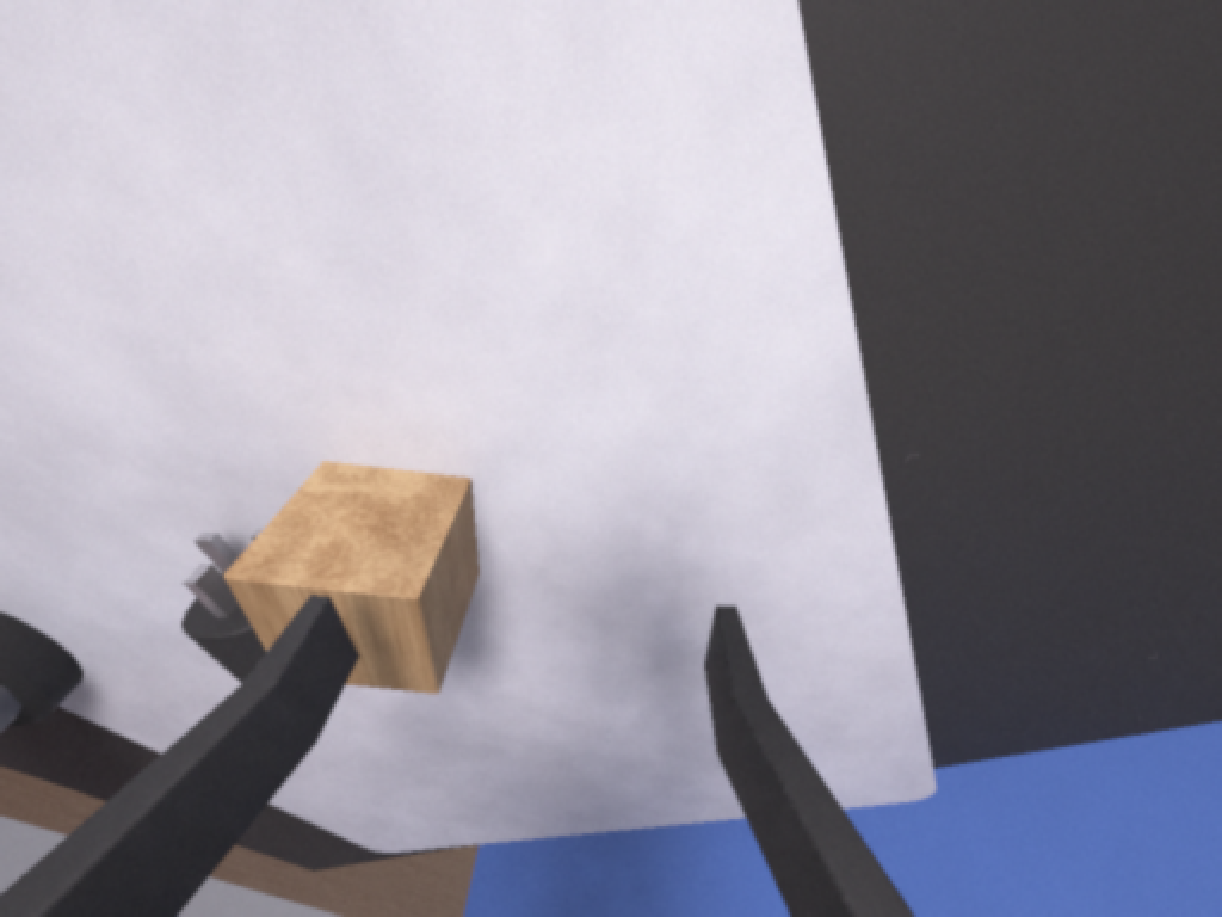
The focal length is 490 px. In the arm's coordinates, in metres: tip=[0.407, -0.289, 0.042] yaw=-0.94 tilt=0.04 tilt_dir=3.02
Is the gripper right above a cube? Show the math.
Cube: at (371, 567)
Spot straight below the gripper: (560, 473)
Offset right in the image ≈ -0.044 m
Offset up in the image ≈ 0.000 m
Image right, in the arm's axes = (cos(yaw), sin(yaw)) = (cos(-0.94), sin(-0.94)) = (0.590, -0.808)
Image up, in the arm's axes = (-sin(yaw), cos(yaw)) = (0.808, 0.590)
Move = offset right · image right + offset up · image up = -0.044 · (0.590, -0.808) + 0.000 · (0.808, 0.590) = (-0.026, 0.036) m
Goal = tip + move = (0.407, -0.289) + (-0.026, 0.036) = (0.381, -0.253) m
Length of the move = √((-0.026)² + 0.036²) = 0.044 m
Lined up (within 0.02 m)? 0.044 ≥ 0.02, so no
